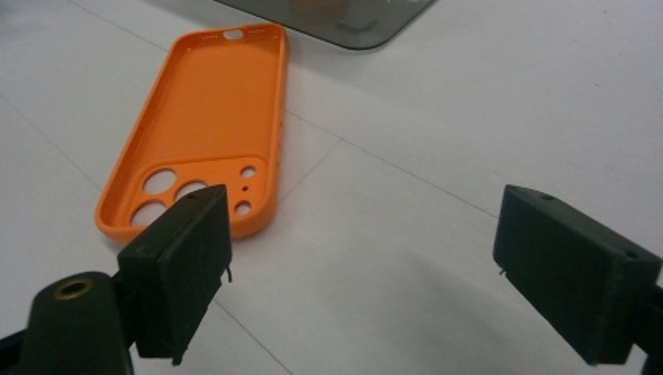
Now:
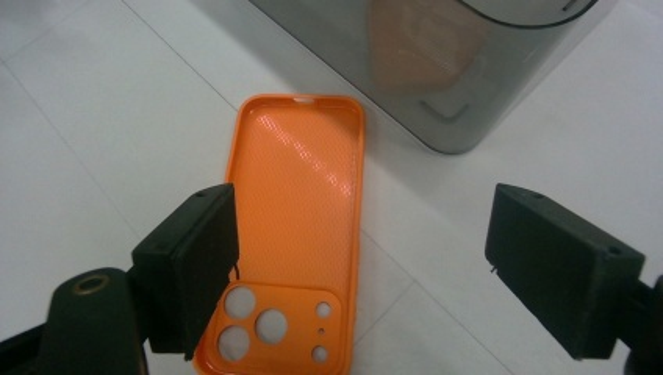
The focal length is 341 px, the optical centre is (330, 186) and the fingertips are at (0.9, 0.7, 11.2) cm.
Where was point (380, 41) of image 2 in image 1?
out of view
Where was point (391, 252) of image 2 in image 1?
[317, 122]
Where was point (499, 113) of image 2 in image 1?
out of view
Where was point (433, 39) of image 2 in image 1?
out of view
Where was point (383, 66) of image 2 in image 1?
out of view
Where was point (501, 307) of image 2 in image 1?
[431, 145]
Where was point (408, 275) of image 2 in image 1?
[335, 136]
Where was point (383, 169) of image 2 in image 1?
[306, 69]
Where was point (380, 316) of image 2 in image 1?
[309, 170]
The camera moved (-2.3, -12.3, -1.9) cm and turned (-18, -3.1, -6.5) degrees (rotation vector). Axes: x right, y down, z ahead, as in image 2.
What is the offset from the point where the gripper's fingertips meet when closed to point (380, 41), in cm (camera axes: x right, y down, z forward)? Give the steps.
Match in image 1: out of view, so can't triangulate
Estimated depth ≈ 15.2 cm
Right of the camera = (x − centre x) × depth ÷ focal length = (380 − 330) × 15.2 ÷ 341 = 2.2 cm
Down from the camera = (y − centre y) × depth ÷ focal length = (41 − 186) × 15.2 ÷ 341 = -6.5 cm
Offset = (right, down, depth) − fingertips = (2.2, -6.5, 15.2) − (0.9, 0.7, 11.2) = (1.3, -7.2, 4.0) cm
If I closed now, would that point be between the fingertips? no
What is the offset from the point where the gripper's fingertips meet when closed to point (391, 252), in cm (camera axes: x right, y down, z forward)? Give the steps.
Match in image 1: (317, 122)
Lens distortion: small
Without the rotation = (317, 122) rotated by (18, 3.1, 6.5) degrees = (350, 0)
Parallax in y = 0 − 252 = -252 px
Pixels from centre = 0 − 186 = -186 px
Depth = (focal length × move down − pixels from centre × move ahead) ÷ parallax = (341 × (-12.3) − (-186) × (-1.9)) ÷ (-252) = (-4194.3 − 353.4) ÷ (-252) = -4547.7 ÷ (-252) = 18.0 cm
Right of the camera = (x − centre x) × depth ÷ focal length = (391 − 330) × 18.0 ÷ 341 = 3.2 cm
Down from the camera = (y − centre y) × depth ÷ focal length = (252 − 186) × 18.0 ÷ 341 = 3.5 cm
Offset = (right, down, depth) − fingertips = (3.2, 3.5, 18.0) − (0.9, 0.7, 11.2) = (2.3, 2.8, 6.8) cm
If I closed now, would that point be between the fingertips? no
